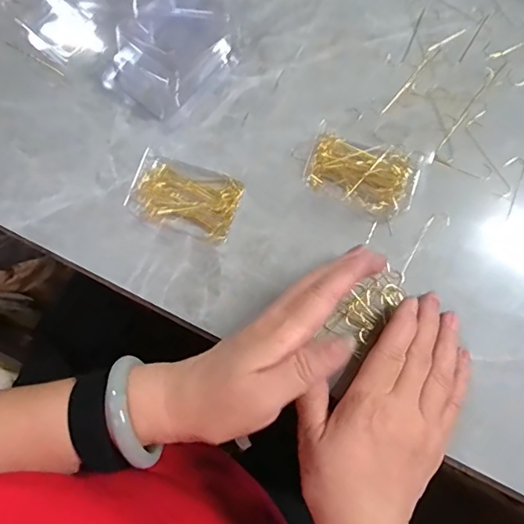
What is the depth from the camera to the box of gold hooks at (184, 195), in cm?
35.5
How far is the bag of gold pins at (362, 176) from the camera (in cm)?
35.5
